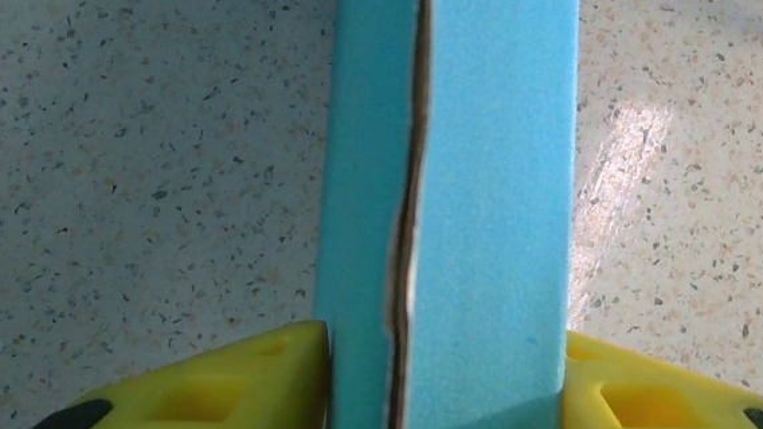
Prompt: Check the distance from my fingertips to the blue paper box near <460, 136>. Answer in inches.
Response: 1.8

